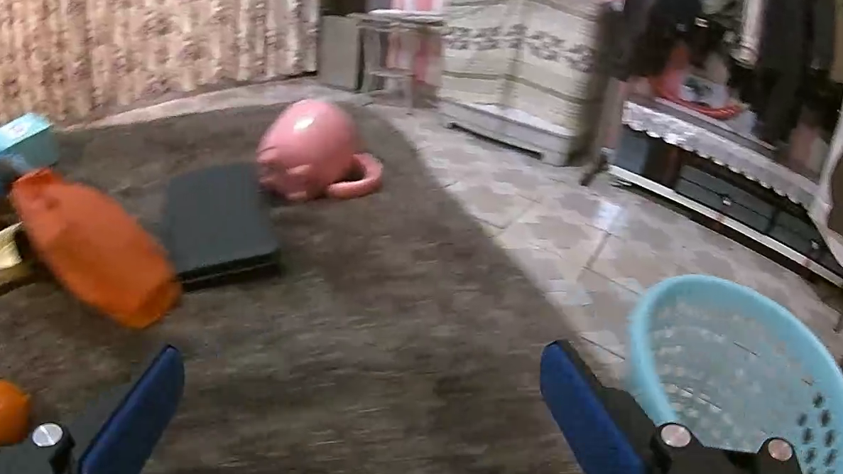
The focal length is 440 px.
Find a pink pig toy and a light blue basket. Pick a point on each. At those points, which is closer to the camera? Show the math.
Pink pig toy: at (308, 155), depth ≈ 35.6 cm
Light blue basket: at (722, 363), depth ≈ 29.6 cm
Depths: 29.6 < 35.6
Answer: light blue basket
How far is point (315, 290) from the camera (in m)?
0.274
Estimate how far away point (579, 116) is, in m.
1.794
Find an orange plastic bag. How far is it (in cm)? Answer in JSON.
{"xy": [83, 234], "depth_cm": 23.1}
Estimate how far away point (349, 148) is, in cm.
38.7
